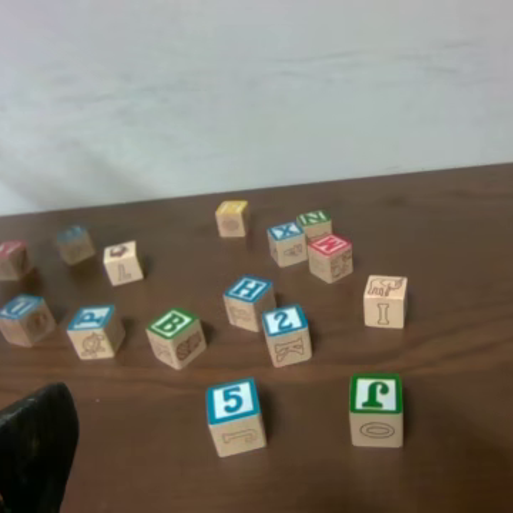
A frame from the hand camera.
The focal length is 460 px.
<question>If the hand keeps moving straight where it points, how far until the fingertips are level with the green block at column 375, row 389? [cm] Leave out the unit.</question>
<answer>14.3</answer>
<question>What is the lateral distance, with direction, from the gripper tips to the green block at column 375, row 389? [cm] Leave out the unit. Use signs: + is right.</question>
<answer>+4.1</answer>
